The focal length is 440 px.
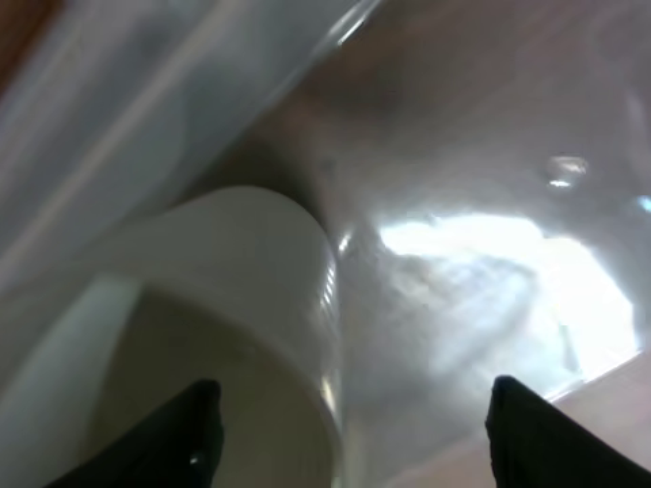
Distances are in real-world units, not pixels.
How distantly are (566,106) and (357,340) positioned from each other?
4.34 inches

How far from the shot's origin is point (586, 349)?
0.17 metres

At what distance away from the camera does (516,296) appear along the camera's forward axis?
0.16m

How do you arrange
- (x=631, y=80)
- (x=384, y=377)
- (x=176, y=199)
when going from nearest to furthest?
(x=631, y=80) < (x=176, y=199) < (x=384, y=377)

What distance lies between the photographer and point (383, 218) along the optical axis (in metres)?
0.15

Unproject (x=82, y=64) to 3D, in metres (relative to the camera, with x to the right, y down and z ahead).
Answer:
(-0.076, -0.056, 0.139)

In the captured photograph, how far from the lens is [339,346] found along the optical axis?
17.6 cm

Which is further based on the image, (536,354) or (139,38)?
(536,354)

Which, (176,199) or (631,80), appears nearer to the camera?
(631,80)

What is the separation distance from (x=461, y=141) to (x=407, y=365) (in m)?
0.09

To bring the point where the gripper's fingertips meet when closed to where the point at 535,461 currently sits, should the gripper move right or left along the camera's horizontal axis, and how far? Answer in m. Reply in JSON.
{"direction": "right", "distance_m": 0.032}

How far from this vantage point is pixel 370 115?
0.453 feet

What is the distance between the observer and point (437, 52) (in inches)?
5.07

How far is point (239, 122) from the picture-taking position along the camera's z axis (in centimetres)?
14.3

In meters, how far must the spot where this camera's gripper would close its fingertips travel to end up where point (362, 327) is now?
0.08

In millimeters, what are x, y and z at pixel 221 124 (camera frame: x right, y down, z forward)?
(-33, -39, 143)

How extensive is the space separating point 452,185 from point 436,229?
1.7 centimetres

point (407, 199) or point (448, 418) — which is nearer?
point (407, 199)

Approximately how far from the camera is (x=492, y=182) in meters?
0.14

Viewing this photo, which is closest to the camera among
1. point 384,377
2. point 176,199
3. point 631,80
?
point 631,80

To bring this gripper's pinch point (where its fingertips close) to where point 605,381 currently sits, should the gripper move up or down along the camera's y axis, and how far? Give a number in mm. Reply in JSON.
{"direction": "down", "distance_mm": 22}

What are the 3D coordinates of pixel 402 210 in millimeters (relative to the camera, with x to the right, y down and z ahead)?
(26, -11, 150)

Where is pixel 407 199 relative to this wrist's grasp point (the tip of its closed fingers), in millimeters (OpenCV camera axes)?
(25, -49, 54)

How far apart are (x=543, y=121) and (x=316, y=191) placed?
0.248ft

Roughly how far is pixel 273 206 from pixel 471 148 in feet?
0.22

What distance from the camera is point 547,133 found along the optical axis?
13.6cm
